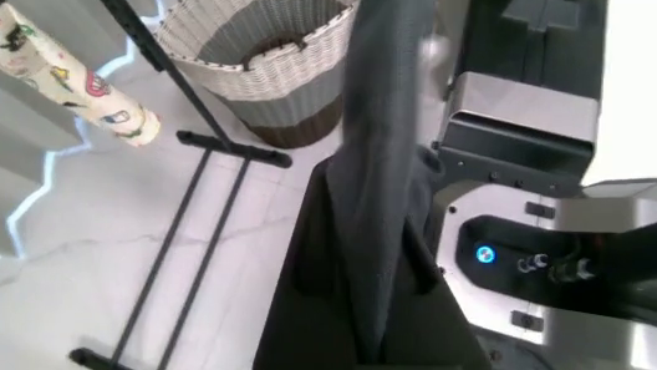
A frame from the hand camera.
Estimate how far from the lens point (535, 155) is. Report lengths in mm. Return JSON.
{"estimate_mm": 422}
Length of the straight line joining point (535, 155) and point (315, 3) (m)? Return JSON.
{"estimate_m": 0.851}
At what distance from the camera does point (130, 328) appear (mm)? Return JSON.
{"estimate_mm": 1112}
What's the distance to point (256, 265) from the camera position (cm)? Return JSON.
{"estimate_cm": 114.5}
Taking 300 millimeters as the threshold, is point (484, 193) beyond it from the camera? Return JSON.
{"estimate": true}
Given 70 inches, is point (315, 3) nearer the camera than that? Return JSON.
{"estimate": true}
